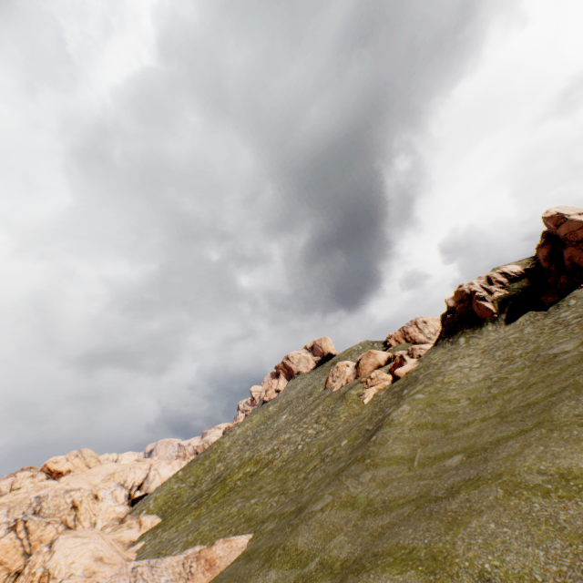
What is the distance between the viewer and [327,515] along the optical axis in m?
12.1

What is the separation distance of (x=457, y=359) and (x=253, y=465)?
36245 millimetres

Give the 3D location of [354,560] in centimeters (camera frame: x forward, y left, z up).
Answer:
(780, -170, -721)

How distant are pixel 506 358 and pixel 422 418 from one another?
352 inches

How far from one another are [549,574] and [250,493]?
30.1 meters

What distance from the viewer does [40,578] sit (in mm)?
24922

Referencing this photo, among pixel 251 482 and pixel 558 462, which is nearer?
pixel 558 462

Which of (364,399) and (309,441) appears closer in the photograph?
(309,441)

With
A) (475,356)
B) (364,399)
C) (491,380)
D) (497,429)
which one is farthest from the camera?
(364,399)

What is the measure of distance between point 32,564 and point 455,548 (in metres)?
39.6

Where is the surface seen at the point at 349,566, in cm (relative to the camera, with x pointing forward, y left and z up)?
(767, -152, -723)

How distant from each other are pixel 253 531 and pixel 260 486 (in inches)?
463

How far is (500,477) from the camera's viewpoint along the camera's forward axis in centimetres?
718

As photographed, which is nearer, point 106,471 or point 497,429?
point 497,429

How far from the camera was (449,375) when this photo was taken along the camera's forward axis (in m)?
22.8

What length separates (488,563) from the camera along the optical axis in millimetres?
5082

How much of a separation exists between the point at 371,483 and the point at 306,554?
13.7ft

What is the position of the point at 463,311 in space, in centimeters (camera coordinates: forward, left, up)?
(3394, -1999, -239)

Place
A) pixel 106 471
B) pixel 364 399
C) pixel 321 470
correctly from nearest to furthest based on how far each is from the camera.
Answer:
pixel 321 470
pixel 364 399
pixel 106 471

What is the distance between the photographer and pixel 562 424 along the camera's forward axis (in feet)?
27.3

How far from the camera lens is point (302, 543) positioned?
1095 cm

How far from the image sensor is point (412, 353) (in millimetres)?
55125

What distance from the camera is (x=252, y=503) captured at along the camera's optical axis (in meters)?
26.1
